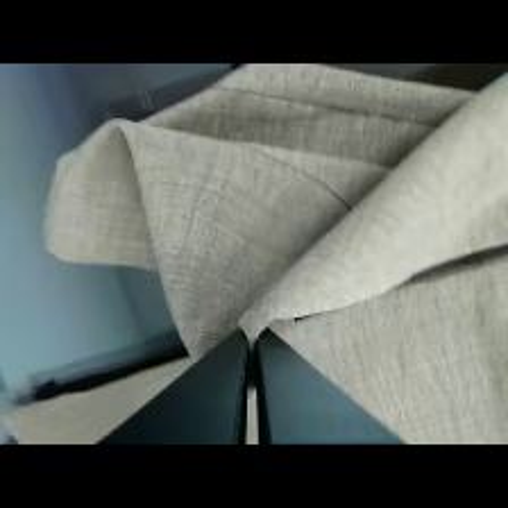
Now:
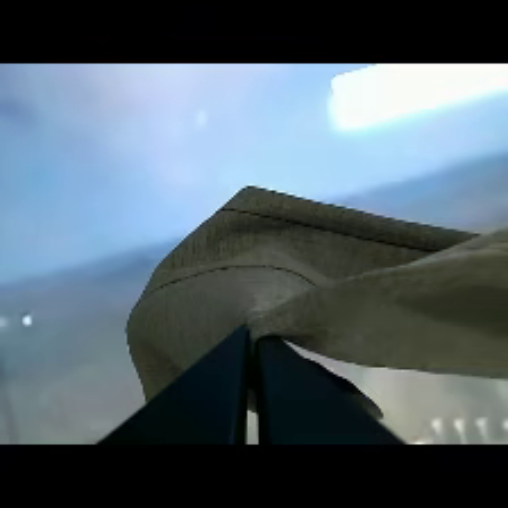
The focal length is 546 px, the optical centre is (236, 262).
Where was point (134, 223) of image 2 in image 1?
out of view
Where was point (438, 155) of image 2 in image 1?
out of view
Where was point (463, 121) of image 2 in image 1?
out of view
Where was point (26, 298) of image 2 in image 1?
out of view
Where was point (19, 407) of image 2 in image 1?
out of view
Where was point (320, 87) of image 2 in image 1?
out of view
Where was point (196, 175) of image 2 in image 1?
out of view
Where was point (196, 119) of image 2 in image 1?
out of view
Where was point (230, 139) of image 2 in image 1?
out of view
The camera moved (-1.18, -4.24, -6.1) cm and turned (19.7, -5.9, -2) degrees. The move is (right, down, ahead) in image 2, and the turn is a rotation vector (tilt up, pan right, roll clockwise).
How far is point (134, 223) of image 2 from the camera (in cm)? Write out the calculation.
Match in image 1: out of view, so can't triangulate
Depth by eye ≈ 35.9 cm
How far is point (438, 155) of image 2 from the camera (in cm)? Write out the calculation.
Match in image 1: out of view, so can't triangulate
Depth by eye ≈ 33.3 cm
